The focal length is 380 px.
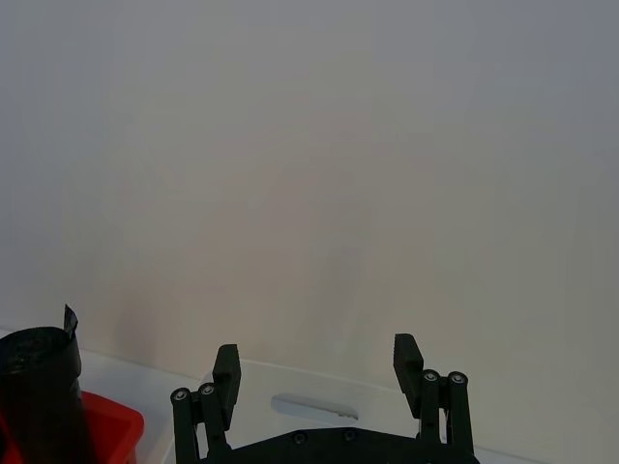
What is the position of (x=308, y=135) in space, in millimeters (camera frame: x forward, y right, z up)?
(273, 1, 69)

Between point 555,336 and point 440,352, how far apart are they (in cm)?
9.6

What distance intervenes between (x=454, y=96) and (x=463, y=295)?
163 millimetres

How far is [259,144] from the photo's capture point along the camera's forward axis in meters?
0.283

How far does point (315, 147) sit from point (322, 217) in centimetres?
5.8

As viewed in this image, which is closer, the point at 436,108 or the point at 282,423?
the point at 436,108

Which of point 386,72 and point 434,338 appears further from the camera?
point 434,338

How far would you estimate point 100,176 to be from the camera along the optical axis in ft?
1.057

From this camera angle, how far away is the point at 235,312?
37.4cm

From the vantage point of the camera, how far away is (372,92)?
25.1cm

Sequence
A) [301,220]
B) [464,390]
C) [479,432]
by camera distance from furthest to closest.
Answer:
[479,432] → [301,220] → [464,390]

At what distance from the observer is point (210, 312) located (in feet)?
1.248

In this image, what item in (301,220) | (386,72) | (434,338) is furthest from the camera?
(434,338)

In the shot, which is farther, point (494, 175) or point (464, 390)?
point (494, 175)

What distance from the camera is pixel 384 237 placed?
0.304m

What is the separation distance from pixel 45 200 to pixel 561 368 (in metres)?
0.491

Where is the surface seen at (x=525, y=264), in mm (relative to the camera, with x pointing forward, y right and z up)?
(293, 169, -25)

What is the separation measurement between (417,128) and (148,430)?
379 mm

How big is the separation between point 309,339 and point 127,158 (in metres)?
0.233

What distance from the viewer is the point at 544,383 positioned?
351mm

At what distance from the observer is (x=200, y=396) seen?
13.8 cm

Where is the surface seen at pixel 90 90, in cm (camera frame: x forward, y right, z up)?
(28.5, -16.4, 10.7)

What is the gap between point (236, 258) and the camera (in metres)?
0.341
